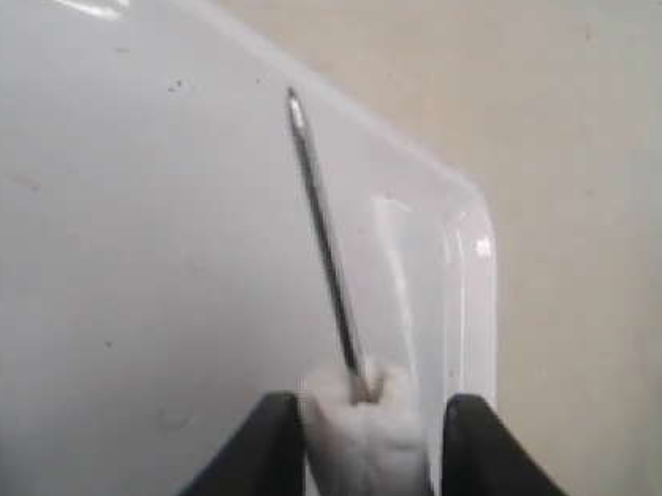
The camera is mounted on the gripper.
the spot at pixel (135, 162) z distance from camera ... 7.2 inches
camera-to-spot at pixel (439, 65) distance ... 12.6 inches
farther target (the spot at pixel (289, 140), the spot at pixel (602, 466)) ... the spot at pixel (602, 466)
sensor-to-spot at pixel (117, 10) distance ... 7.2 inches
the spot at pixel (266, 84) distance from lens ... 8.8 inches
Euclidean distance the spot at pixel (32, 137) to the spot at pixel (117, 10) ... 1.6 inches
